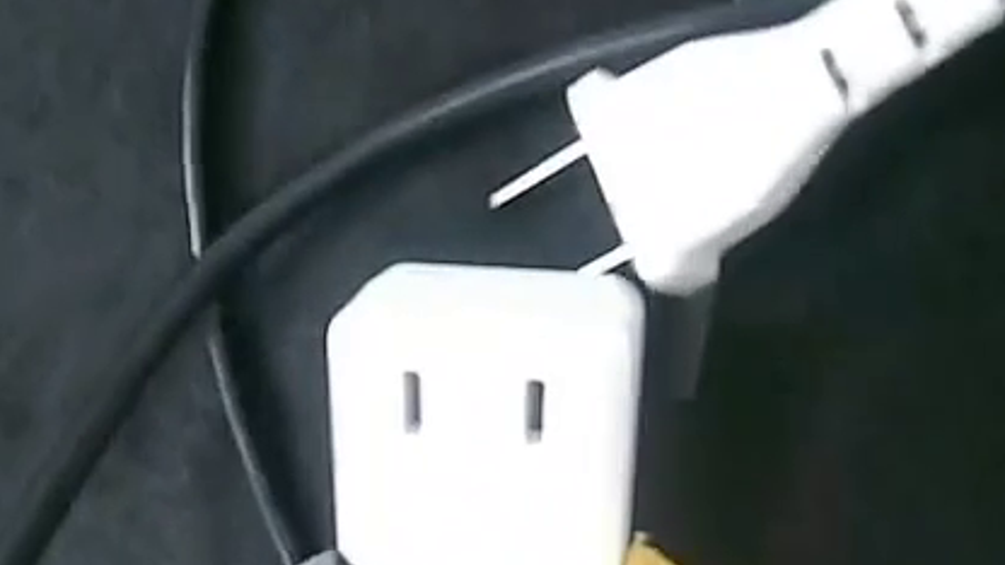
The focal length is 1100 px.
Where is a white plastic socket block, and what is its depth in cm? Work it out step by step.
Pixel: (479, 380)
Endpoints: (336, 505), (628, 522)
Span in the image = √((628 − 336)² + (522 − 505)²) = 292 px
Physical span ≈ 2.9 cm
Distance = focal length × physical span / span in the image = 1100 × 2.9 / 292 = 10.9 cm
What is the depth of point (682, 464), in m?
0.128
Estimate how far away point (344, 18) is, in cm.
13.1
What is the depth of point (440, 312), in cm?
10.2
